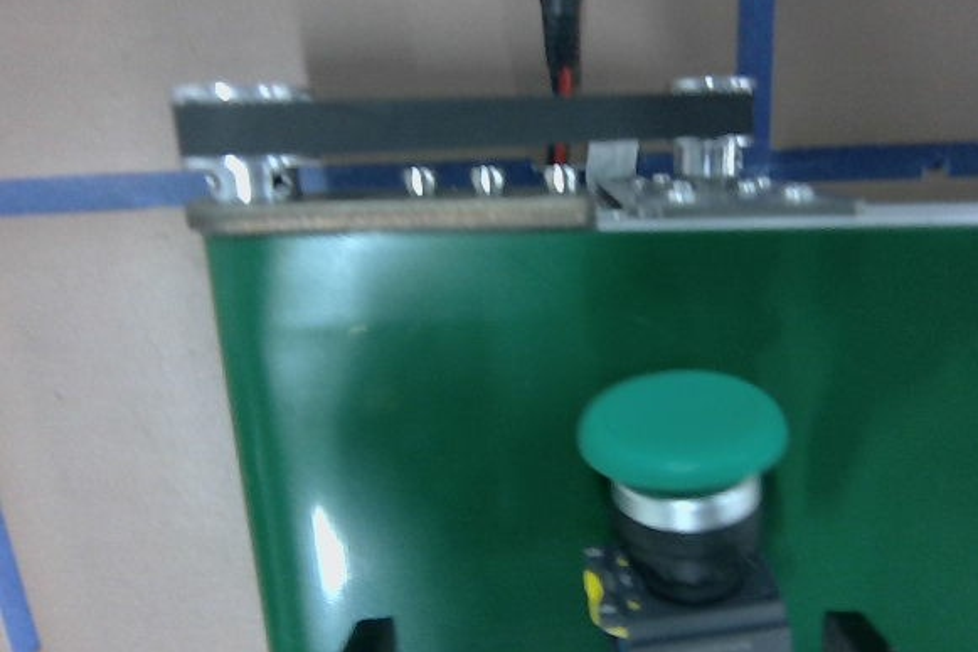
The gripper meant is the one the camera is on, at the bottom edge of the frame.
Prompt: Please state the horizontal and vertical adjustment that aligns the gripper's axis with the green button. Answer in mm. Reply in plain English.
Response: 13 millimeters right and 43 millimeters up.

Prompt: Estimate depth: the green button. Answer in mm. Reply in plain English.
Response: I'd estimate 155 millimeters.

